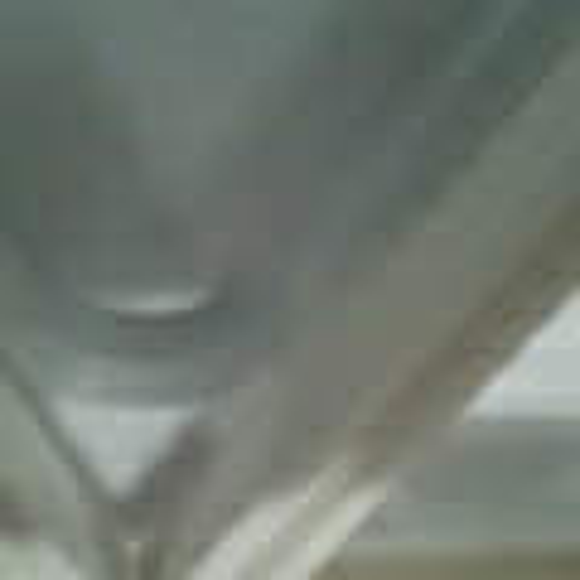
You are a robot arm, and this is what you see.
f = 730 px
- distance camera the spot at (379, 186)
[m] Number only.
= 0.06
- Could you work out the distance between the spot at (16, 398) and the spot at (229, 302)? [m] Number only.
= 0.02
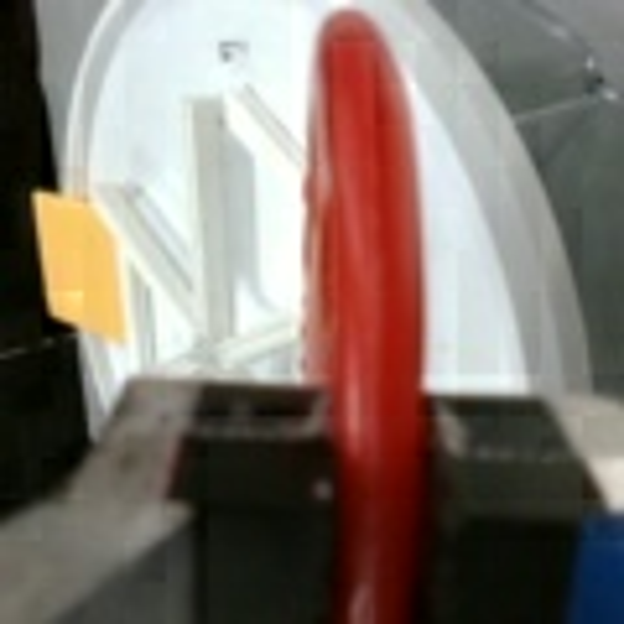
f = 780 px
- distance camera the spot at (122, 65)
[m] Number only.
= 0.32
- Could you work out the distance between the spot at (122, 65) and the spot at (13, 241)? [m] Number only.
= 0.42
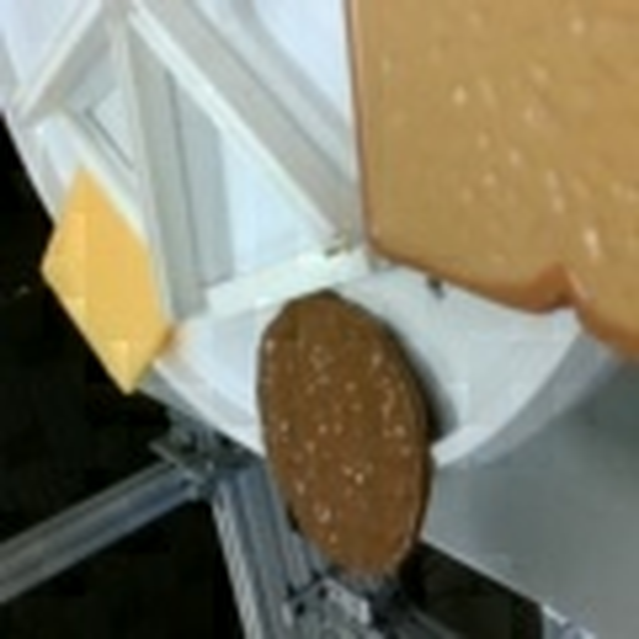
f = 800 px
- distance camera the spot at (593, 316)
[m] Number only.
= 0.11
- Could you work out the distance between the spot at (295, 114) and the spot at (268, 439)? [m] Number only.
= 0.10
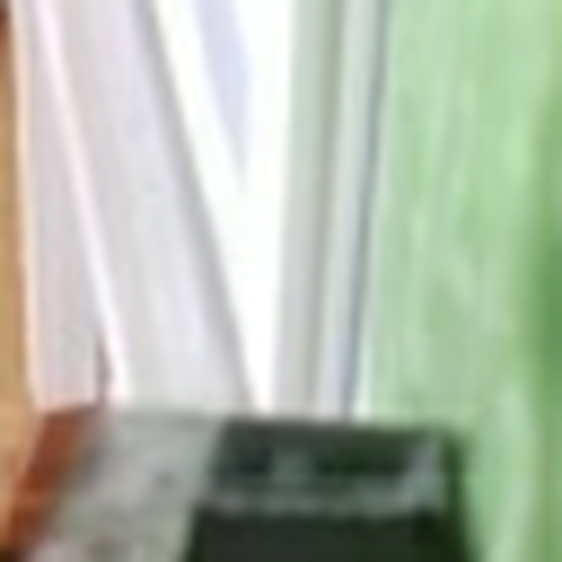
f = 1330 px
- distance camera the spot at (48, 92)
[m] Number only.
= 0.19
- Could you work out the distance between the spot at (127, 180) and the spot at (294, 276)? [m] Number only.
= 0.03
